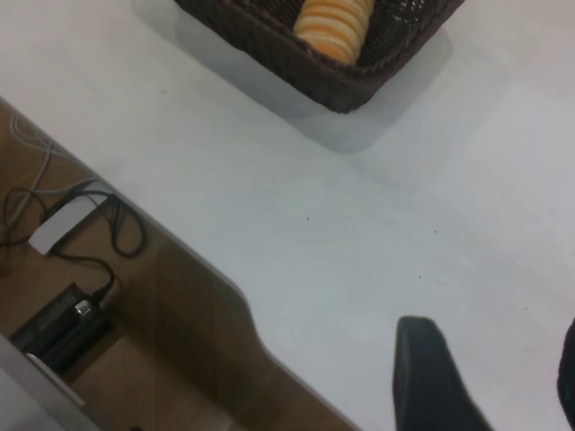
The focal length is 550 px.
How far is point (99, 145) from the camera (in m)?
0.483
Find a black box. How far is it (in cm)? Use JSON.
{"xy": [58, 328], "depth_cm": 115.3}
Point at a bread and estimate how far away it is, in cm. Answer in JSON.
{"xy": [334, 21], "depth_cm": 48.3}
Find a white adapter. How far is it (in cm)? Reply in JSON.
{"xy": [63, 224], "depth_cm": 133.7}
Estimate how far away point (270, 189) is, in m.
0.473
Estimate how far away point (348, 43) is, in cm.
47.6
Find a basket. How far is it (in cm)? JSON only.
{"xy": [270, 37], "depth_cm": 43.5}
